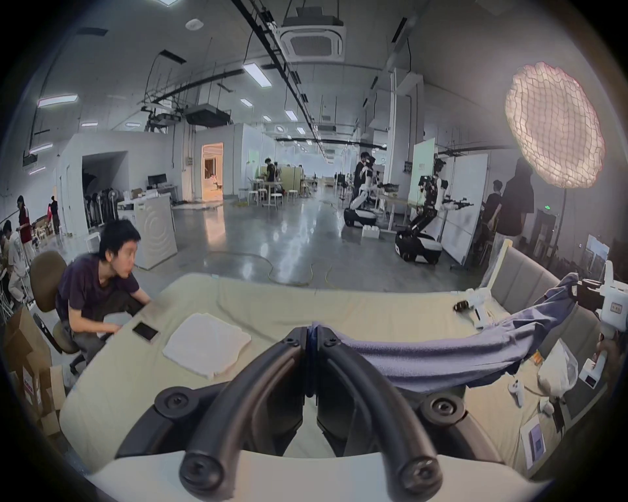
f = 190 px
Estimate the camera's range to the spot at column 332, row 191. Answer in a sentence.
I'd estimate 605 cm.
nearer the camera? the spot at column 468, row 201 or the spot at column 244, row 226
Tell me briefly.
the spot at column 468, row 201
Estimate depth: the spot at column 331, row 118. Tell me briefly.
Estimated at 577 cm.
